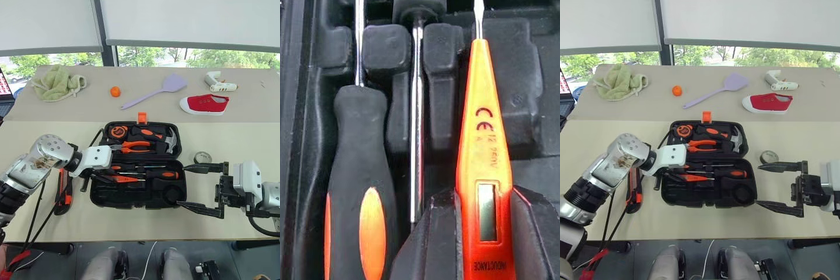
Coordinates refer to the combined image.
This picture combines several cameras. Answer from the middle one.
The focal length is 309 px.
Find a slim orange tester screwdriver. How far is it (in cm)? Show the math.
Position in the image: (483, 187)
Endpoints: (457, 178), (512, 176)
Span in the image = sqrt((512 - 457)^2 + (178 - 176)^2) = 55 px
Real span: about 1.7 cm
Depth = focal length * real span / span in the image = 309 * 1.7 / 55 = 9.6 cm
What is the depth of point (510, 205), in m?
0.093
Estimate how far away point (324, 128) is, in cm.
10.9
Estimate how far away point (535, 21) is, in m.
0.134
